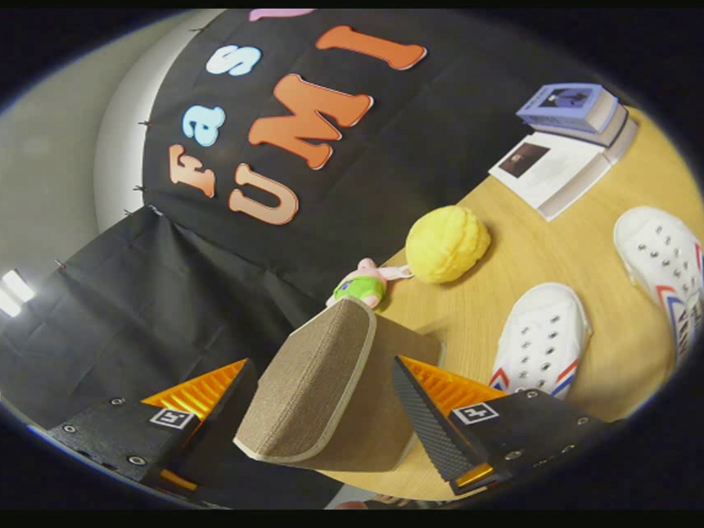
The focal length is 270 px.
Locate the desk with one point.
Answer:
(553, 243)

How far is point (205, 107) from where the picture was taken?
0.679 metres

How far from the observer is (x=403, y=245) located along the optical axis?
93.9cm

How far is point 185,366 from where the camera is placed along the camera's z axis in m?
0.809

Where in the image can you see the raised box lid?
(308, 390)

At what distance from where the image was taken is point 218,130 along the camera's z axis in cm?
74.5

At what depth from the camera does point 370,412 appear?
231 millimetres

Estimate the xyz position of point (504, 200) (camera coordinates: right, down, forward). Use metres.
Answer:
(0.299, -0.142, 0.447)

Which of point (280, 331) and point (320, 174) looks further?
point (280, 331)

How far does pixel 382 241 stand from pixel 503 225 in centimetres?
56.7

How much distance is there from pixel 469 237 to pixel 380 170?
489mm

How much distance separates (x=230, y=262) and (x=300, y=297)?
37.7cm

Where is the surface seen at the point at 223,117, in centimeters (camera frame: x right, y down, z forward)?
(-41.7, -58.2, 70.5)

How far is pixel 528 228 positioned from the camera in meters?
0.334

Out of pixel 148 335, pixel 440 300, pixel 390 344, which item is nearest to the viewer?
pixel 390 344

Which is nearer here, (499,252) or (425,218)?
(499,252)

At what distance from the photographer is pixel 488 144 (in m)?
0.604

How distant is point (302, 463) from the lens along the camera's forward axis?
172 mm

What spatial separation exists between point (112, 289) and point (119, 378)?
0.429 metres
